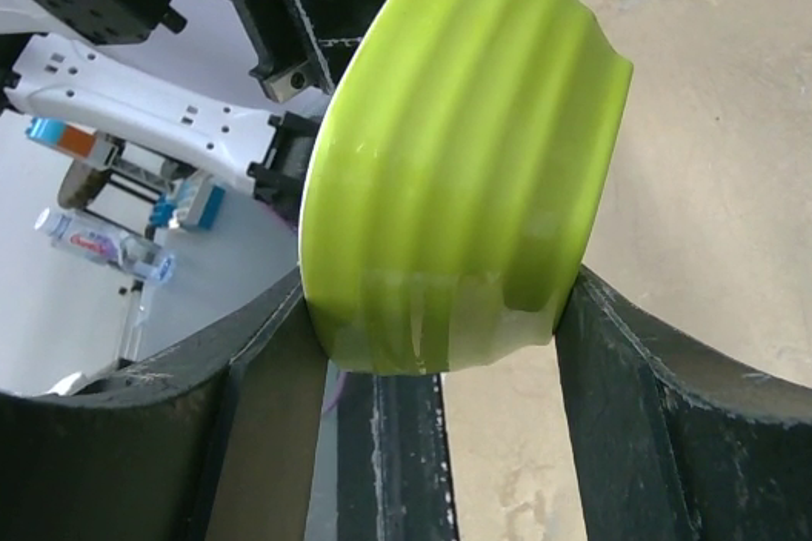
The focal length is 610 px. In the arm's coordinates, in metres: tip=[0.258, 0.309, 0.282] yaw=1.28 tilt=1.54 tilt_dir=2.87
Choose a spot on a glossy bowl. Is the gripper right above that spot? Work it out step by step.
Glossy bowl: pixel (466, 134)
Where the gripper would land: (768, 472)
Offset right in the image ~ 0.036 m (as if seen from straight overhead; perspective puts the point's pixel left of the landing spot)
Offset up in the image ~ -0.004 m
Image right, in the arm's axes = (cos(yaw), sin(yaw)) = (cos(1.28), sin(1.28)) = (0.287, 0.958)
Image up, in the arm's axes = (-sin(yaw), cos(yaw)) = (-0.958, 0.287)
Move = offset right * image right + offset up * image up = 0.036 * (0.287, 0.958) + (-0.004) * (-0.958, 0.287) = (0.014, 0.033) m
Goal = tip + move = (0.258, 0.309) + (0.014, 0.033) = (0.272, 0.342) m
Distance to move = sqrt(0.014**2 + 0.033**2) = 0.036 m
Lined up (within 0.02 m)? 0.036 >= 0.02, so no
